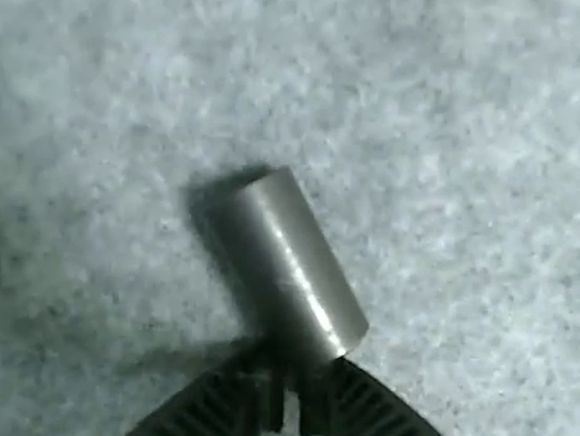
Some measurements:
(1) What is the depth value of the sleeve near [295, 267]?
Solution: 9.7 cm.
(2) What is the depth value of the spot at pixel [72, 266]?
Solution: 11.7 cm.
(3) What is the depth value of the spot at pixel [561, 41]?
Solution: 10.2 cm.
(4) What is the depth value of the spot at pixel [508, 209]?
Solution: 10.8 cm.
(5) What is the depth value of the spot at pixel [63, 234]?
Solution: 11.6 cm.
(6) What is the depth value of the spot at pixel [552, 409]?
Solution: 11.4 cm.
